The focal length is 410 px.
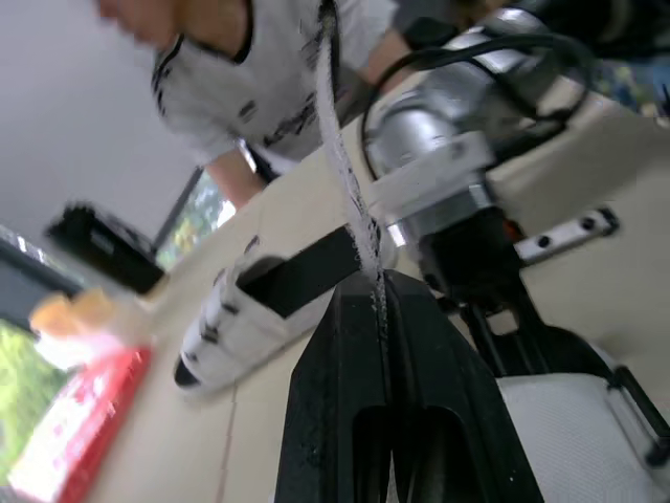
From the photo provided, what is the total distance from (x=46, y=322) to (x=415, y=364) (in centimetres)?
58.1

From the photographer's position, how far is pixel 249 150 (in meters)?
0.91

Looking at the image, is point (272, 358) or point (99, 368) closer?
point (272, 358)

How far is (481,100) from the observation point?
0.700 ft

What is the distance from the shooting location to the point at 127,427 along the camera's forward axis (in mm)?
432

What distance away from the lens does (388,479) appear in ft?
0.21

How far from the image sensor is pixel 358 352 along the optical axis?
66mm

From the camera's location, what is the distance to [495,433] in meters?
0.06

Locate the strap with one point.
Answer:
(341, 148)

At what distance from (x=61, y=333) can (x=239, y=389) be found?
0.30 metres

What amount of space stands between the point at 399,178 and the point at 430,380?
5.99 inches

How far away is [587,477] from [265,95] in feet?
2.79

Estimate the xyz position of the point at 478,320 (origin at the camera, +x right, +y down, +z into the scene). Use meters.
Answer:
(0.067, 0.031, 0.195)

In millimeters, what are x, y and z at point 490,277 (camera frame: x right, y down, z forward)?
(72, 11, 193)

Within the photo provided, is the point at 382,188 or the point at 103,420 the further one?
the point at 103,420

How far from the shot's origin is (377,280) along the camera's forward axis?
3.52 inches

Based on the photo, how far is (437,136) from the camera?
0.20m

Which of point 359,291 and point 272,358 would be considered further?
point 272,358
